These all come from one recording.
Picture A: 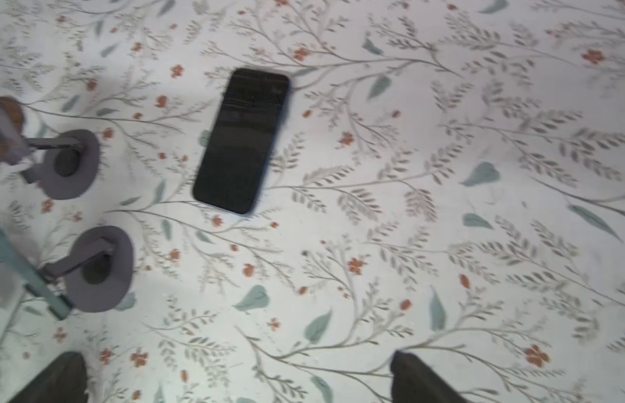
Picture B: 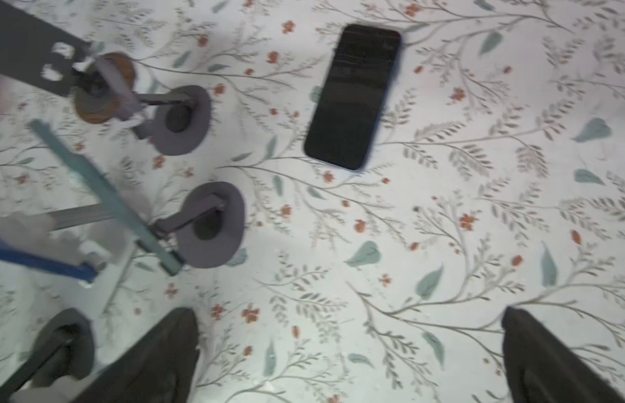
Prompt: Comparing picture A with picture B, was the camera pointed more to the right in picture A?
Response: yes

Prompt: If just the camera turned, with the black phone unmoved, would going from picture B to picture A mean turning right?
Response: yes

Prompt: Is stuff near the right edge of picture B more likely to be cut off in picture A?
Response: no

